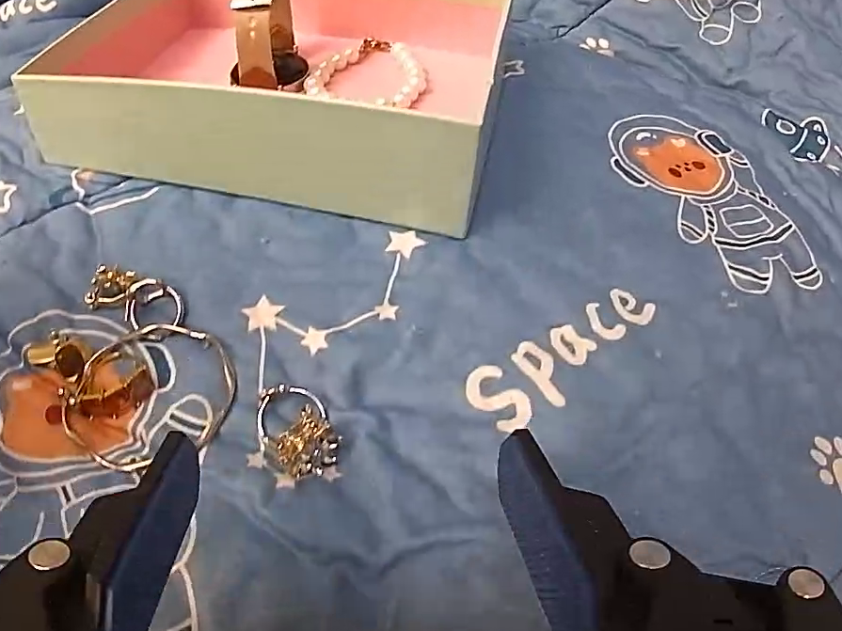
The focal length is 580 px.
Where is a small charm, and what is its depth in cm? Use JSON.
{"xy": [308, 447], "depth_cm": 15.5}
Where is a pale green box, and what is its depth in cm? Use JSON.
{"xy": [355, 158], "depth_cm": 19.3}
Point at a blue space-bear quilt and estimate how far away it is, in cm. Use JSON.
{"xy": [772, 273], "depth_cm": 18.5}
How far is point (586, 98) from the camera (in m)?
0.270
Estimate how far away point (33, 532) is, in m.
0.132
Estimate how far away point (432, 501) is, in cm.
14.2
